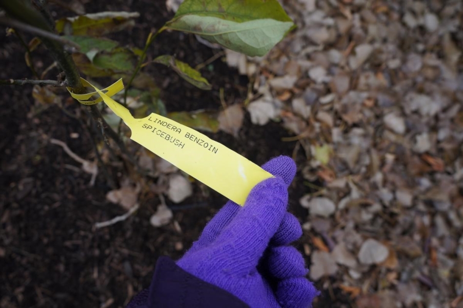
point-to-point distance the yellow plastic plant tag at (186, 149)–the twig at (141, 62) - 7.7 cm
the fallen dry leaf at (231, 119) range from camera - 53.4 cm
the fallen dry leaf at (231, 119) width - 3.9 cm
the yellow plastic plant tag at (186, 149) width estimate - 2.7 cm
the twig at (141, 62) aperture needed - 0.3 cm
